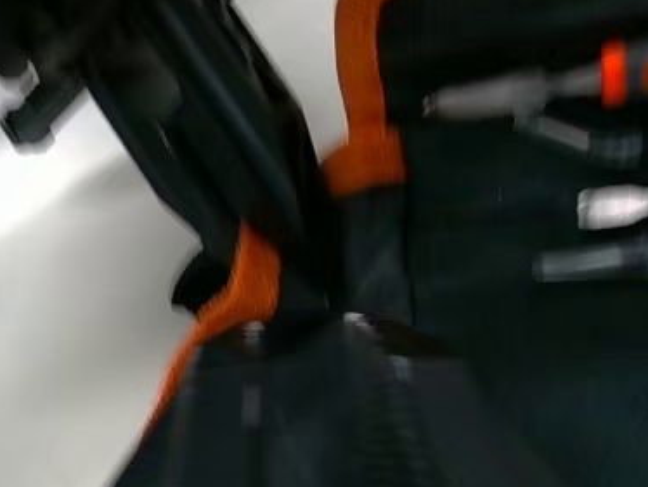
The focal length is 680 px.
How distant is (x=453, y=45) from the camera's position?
0.147 m

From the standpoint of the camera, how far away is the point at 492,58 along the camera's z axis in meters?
0.148

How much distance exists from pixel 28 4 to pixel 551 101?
11.1cm

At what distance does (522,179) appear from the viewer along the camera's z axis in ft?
0.509

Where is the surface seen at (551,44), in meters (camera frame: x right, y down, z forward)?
(0.045, -0.039, 0.144)

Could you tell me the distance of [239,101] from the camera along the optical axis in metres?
0.128

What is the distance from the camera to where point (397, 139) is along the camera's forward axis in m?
0.156

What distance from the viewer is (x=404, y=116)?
16.0 cm

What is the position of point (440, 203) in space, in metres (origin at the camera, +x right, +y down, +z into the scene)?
(0.025, -0.009, 0.156)

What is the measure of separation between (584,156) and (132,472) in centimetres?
12.2

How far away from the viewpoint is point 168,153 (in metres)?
0.136

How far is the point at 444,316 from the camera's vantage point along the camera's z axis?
137 millimetres

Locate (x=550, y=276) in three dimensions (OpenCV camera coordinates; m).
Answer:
(0.044, 0.007, 0.138)

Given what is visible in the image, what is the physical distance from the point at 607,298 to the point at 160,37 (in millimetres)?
95

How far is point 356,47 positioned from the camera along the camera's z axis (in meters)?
0.150

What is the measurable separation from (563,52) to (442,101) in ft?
0.088

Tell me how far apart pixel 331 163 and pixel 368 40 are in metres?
0.027

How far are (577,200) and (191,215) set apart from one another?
0.263ft
